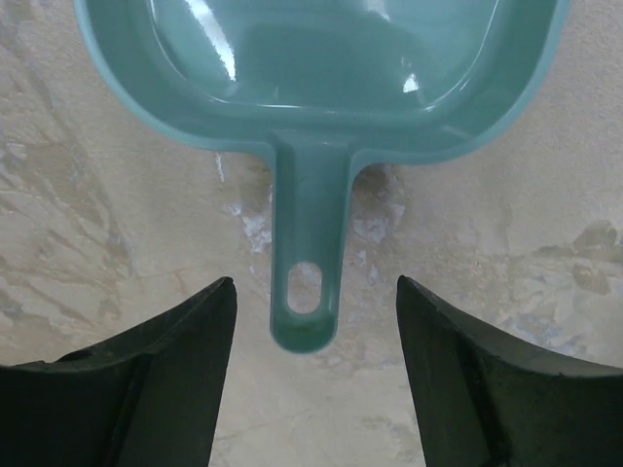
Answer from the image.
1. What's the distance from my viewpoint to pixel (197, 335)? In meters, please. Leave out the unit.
0.100
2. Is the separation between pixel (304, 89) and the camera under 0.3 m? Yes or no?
Yes.
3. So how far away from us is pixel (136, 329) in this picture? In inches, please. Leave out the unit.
3.7
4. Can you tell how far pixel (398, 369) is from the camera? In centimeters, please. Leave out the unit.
23.1
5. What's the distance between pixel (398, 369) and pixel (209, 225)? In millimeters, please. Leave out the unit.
141
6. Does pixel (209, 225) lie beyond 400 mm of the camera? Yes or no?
No.
